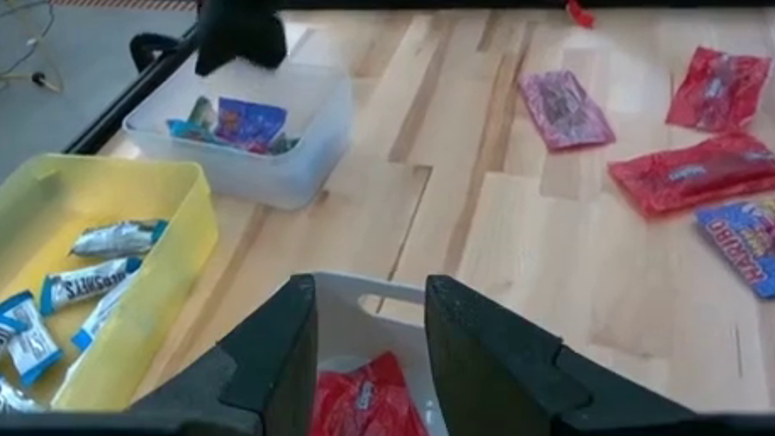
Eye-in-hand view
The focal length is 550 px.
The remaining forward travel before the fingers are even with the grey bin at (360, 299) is 18.1cm.
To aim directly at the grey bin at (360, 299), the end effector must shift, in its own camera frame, down.
